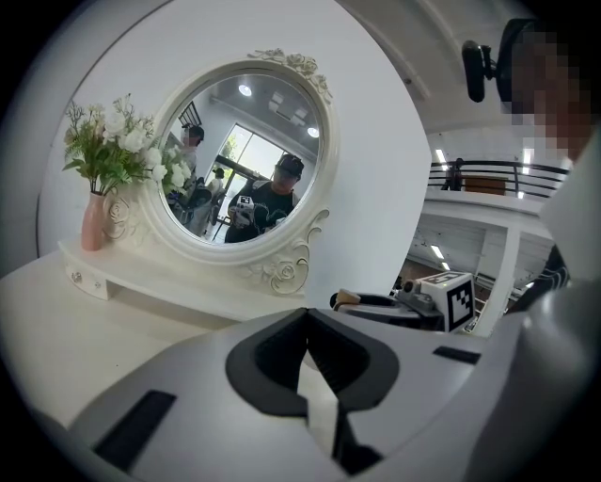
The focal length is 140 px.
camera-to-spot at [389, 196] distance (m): 0.599
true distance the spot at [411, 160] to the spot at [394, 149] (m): 0.204
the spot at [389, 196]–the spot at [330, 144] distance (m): 0.406
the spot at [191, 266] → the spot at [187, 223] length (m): 0.122
